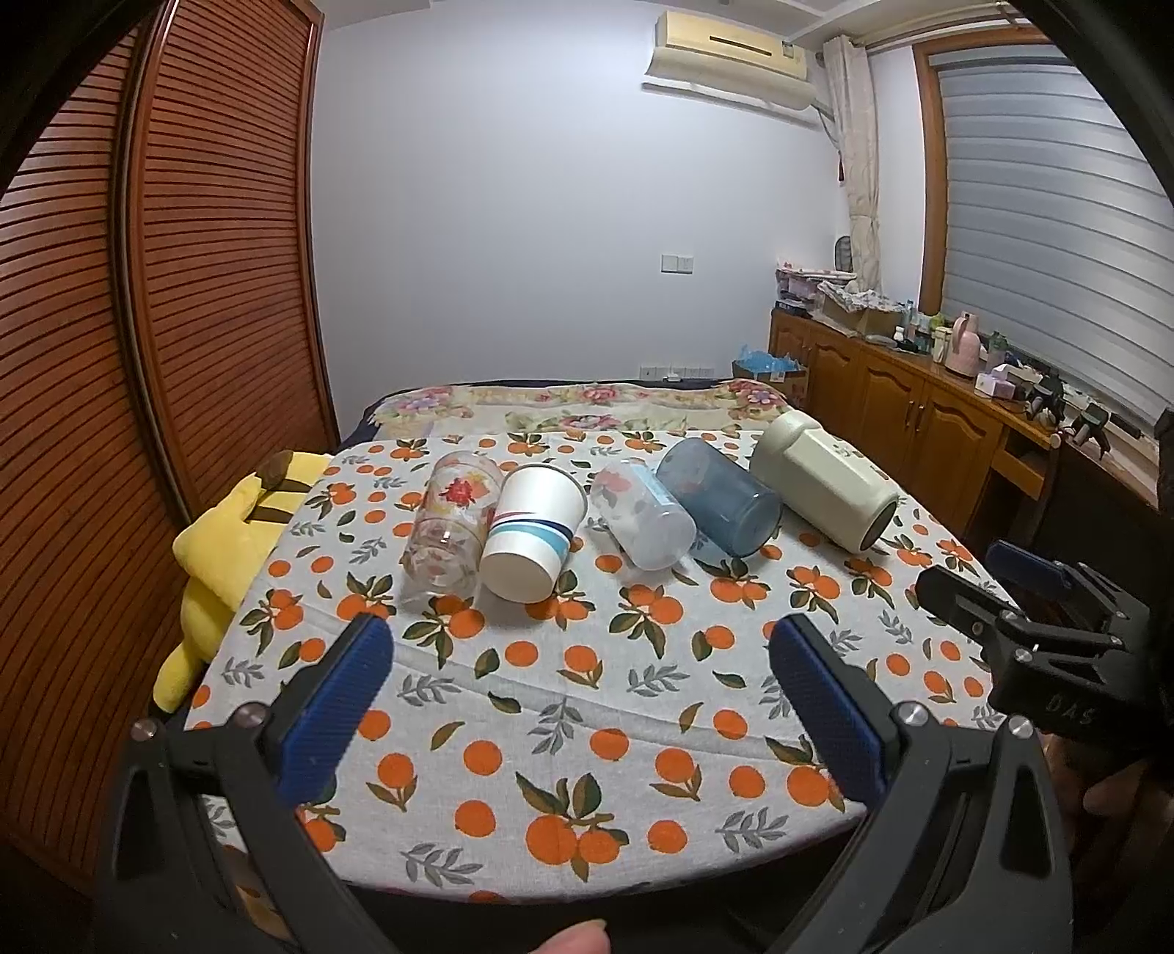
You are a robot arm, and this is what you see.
If a gripper meant to grasp the rightmost of the frosted plastic cup or the yellow plush toy in the image slipped onto the other one, which did it end up grasping?
(A) the frosted plastic cup (B) the yellow plush toy
B
Trimming the picture from its left side, which would disappear sooner: the yellow plush toy or the frosted plastic cup?
(A) the yellow plush toy (B) the frosted plastic cup
A
